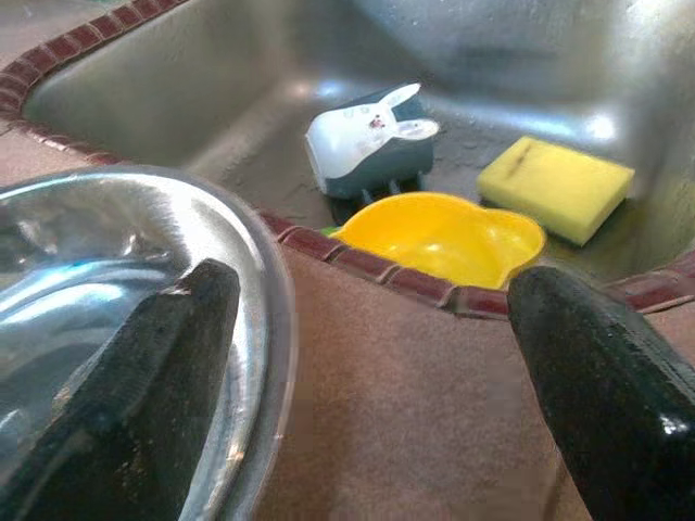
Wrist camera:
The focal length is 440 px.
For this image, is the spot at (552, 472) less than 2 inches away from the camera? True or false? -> False
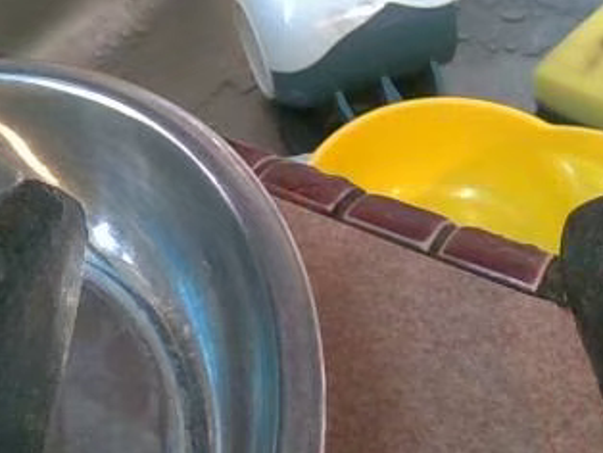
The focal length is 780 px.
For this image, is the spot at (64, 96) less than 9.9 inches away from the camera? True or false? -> True
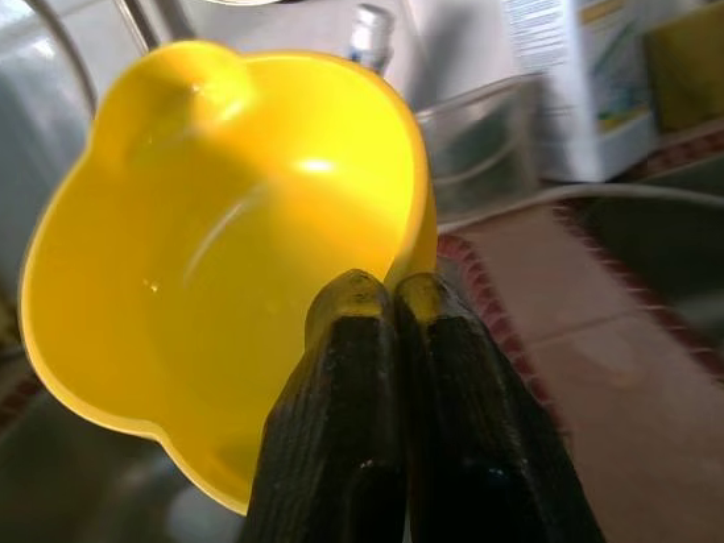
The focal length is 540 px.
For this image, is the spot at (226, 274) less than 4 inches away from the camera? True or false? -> False
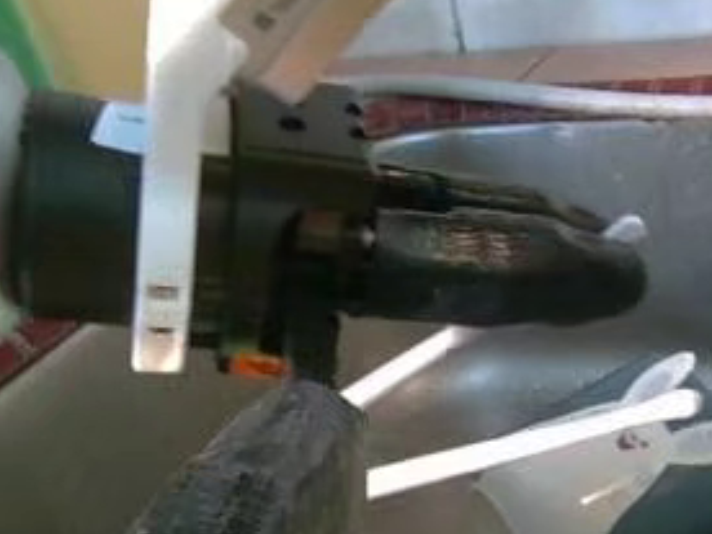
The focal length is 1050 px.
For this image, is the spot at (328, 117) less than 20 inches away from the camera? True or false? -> True
